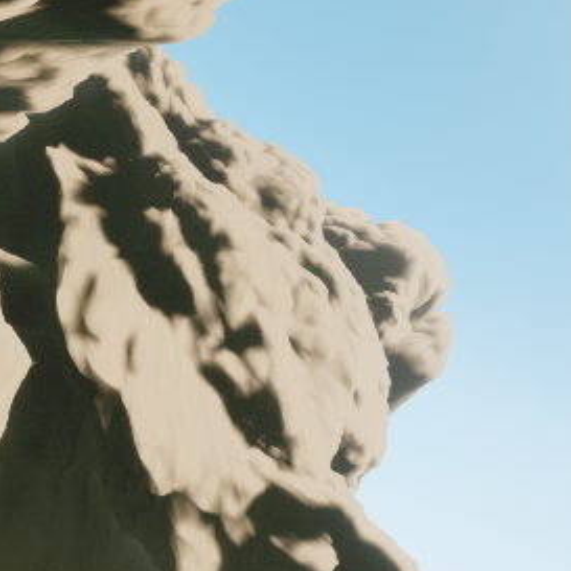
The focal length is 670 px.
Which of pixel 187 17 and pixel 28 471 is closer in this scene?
pixel 28 471

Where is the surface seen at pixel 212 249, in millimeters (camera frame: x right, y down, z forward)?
(-3802, -2320, 38642)

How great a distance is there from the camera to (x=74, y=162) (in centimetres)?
4059

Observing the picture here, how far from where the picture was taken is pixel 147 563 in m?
30.4

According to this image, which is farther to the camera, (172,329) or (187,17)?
(172,329)

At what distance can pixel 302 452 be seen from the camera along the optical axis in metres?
32.9

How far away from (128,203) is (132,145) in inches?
226

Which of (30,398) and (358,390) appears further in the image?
(358,390)

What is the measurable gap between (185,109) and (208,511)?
32.7 metres

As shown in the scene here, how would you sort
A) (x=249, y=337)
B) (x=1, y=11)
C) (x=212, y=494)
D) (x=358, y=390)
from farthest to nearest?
(x=358, y=390) → (x=249, y=337) → (x=212, y=494) → (x=1, y=11)

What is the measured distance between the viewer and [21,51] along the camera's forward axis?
92.5 feet

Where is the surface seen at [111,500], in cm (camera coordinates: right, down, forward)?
(-608, 756, 2829)

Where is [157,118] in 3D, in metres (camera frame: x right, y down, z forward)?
(-8.62, -11.94, 47.20)

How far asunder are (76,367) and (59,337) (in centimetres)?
219

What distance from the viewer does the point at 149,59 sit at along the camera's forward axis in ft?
167

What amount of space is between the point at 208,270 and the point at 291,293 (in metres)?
6.68

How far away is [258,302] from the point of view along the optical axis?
126 ft

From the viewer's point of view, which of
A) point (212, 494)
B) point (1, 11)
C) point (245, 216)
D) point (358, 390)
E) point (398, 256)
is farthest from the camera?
point (398, 256)

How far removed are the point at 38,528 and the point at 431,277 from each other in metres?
53.4

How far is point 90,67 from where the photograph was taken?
113 ft

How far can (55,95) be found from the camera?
115 feet

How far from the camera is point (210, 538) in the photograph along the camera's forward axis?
1123 inches

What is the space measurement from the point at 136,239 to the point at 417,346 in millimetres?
42096
